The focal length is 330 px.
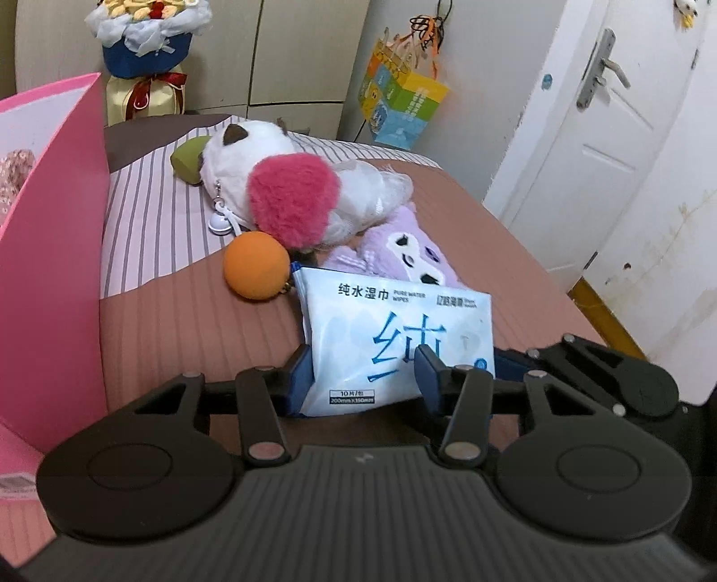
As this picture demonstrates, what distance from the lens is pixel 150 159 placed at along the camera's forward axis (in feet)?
0.917

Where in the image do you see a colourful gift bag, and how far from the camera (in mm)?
(403, 108), 677 mm

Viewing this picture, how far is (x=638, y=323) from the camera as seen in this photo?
1131 mm

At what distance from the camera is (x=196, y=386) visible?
0.083m

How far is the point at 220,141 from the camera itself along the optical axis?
8.52 inches

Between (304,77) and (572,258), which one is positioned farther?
(572,258)

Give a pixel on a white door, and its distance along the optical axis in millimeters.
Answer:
(605, 134), 677 millimeters

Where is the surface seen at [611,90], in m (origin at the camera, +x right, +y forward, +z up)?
(0.626, 0.562, 0.468)

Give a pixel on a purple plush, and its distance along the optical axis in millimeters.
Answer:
[403, 251], 210 millimeters

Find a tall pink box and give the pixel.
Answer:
(54, 224)

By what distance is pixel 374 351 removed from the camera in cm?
15.3

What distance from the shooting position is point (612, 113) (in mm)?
625

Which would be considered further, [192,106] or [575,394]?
[192,106]

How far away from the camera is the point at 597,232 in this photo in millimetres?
1091

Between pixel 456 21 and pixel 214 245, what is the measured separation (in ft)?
2.512

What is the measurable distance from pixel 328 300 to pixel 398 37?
2.699ft

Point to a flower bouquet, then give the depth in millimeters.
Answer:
[144, 45], 389 millimeters

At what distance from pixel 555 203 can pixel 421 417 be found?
870mm

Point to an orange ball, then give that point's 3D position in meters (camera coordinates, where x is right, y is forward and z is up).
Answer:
[256, 264], at (-0.059, 0.181, 0.007)

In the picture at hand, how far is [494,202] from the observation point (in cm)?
70.1

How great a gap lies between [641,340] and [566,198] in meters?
0.923

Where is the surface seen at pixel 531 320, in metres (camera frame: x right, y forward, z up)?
(0.142, 0.254, -0.037)

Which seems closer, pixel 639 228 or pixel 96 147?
pixel 96 147
